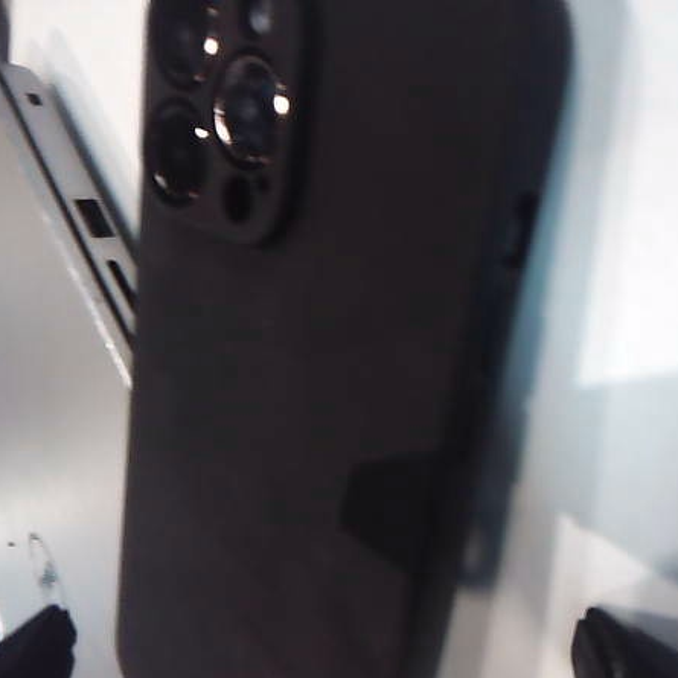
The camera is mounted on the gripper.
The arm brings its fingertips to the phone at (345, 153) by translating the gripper 0.1 centimetres to the right, 5.5 centimetres up and 3.9 centimetres forward.
